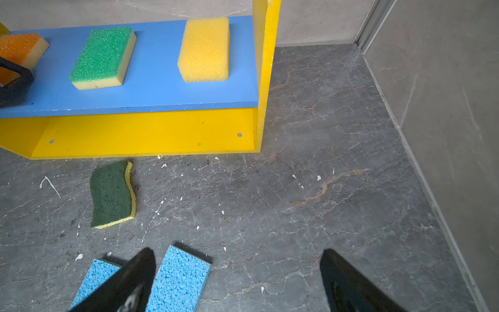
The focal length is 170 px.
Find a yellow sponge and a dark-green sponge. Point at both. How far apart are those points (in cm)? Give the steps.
Yellow sponge: pixel (203, 59), depth: about 24.7 cm
Dark-green sponge: pixel (113, 196), depth: about 32.0 cm
Gap in the image plane: about 26.7 cm
Depth gap = 32.0 - 24.7 = 7.3 cm
Straight-line distance = sqrt(gap in the image plane^2 + depth gap^2) = sqrt(26.7^2 + 7.3^2) = 27.7 cm
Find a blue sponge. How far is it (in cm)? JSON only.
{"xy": [182, 273], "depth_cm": 27.3}
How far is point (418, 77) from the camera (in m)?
0.379
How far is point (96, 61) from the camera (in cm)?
26.3
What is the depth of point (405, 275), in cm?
27.3
